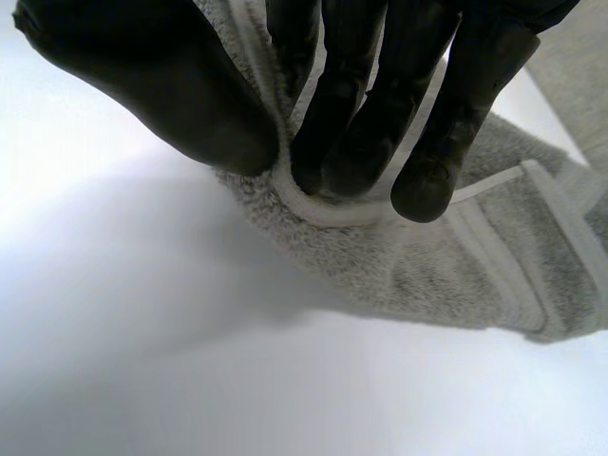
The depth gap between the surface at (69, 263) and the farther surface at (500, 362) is 7.5 cm.
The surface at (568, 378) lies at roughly 25.4 cm from the camera.
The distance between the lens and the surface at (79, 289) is 14.3 cm.
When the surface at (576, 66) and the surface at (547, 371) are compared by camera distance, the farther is the surface at (576, 66).
